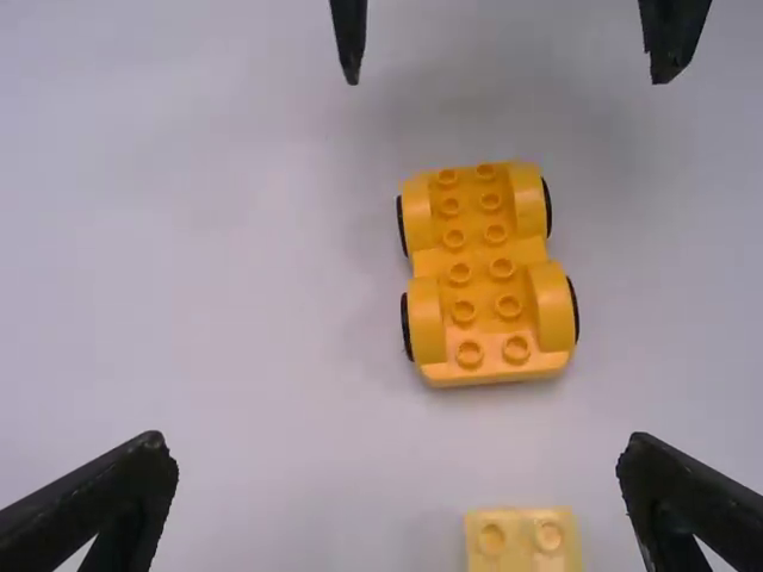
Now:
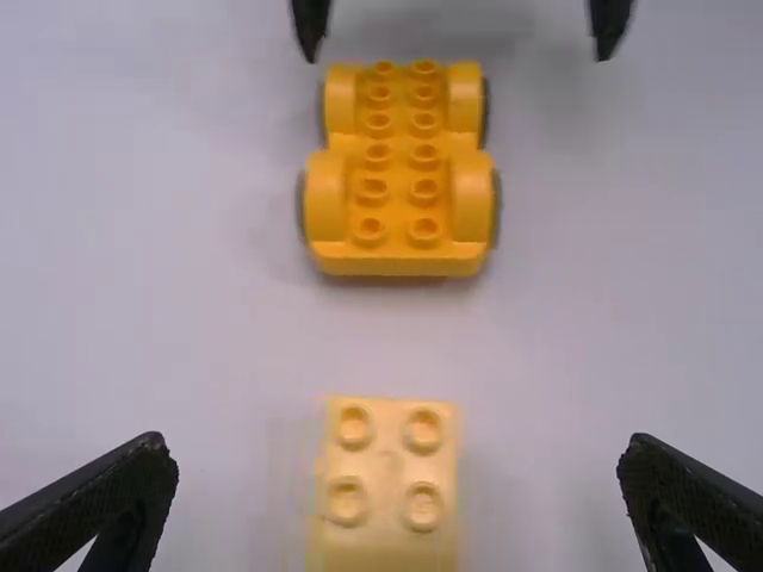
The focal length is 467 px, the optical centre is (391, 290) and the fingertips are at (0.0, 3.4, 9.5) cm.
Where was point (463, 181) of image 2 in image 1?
[544, 298]
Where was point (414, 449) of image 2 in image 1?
[544, 552]
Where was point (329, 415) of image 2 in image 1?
[469, 534]
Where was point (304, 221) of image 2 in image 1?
[410, 345]
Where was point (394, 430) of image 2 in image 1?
[525, 539]
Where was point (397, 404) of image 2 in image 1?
[523, 517]
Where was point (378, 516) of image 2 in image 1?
out of view
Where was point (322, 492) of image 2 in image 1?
out of view
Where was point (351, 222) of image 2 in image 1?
[451, 344]
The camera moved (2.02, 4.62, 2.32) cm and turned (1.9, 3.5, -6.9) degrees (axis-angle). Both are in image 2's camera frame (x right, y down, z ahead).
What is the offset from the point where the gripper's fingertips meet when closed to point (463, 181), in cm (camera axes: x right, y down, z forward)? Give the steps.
Same point in image 1: (544, 298)
Lens distortion: small
Corrected for the turn = (544, 298) rotated by (-1.9, -3.5, 6.9) degrees = (510, 330)
Shift in y = 330 - 181 = 149 px
Pixels from centre = 330 - 290 = 40 px
Depth = (focal length * move down - pixels from centre * move ahead) / shift = (467 * 4.62 - 40 * 2.32) / 149 = (2157.54 - 92.8) / 149 = 2064.74 / 149 = 13.9 cm
Right of the camera = (x - centre x) * depth / focal length = (463 - 391) * 13.9 / 467 = 2.1 cm
Down from the camera = (y - centre y) * depth / focal length = (181 - 290) * 13.9 / 467 = -3.2 cm
From the fingertips = (right, down, depth) - fingertips = (2.1, -3.2, 13.9) - (0.0, 3.4, 9.5) = (2.1, -6.6, 4.4) cm
Is that point where the fingertips would close? no
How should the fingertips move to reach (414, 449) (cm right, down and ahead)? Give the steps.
Same point in image 1: (544, 552)
Lens distortion: small
Corrected for the turn = (544, 552) rotated by (-1.9, -3.5, 6.9) degrees = (482, 583)
Shift in y = 583 - 449 = 134 px
Pixels from centre = 583 - 290 = 293 px
Depth = (focal length * move down - pixels from centre * move ahead) / shift = (467 * 4.62 - 293 * 2.32) / 134 = (2157.54 - 679.76) / 134 = 1477.78 / 134 = 11.0 cm
Right of the camera = (x - centre x) * depth / focal length = (414 - 391) * 11.0 / 467 = 0.5 cm
Down from the camera = (y - centre y) * depth / focal length = (449 - 290) * 11.0 / 467 = 3.7 cm
From the fingertips = (right, down, depth) - fingertips = (0.5, 3.7, 11.0) - (0.0, 3.4, 9.5) = (0.5, 0.3, 1.5) cm
Is that point where the fingertips would close? maybe
